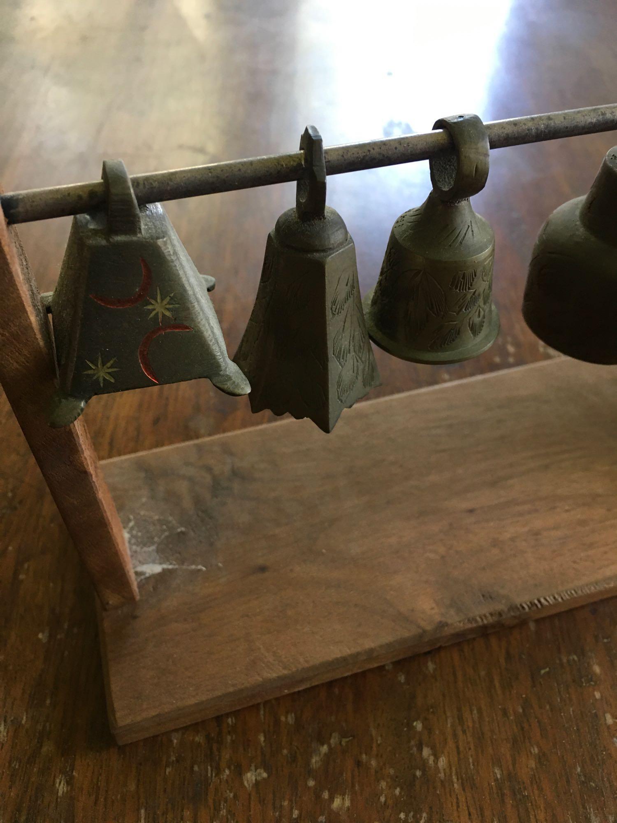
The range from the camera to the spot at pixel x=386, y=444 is 14.0 inches.
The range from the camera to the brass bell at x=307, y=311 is 9.3 inches.
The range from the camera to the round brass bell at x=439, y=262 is 9.6 inches.
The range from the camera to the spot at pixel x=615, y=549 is 12.8 inches.
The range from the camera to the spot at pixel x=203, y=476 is 13.6 inches.
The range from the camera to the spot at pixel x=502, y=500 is 13.4 inches.
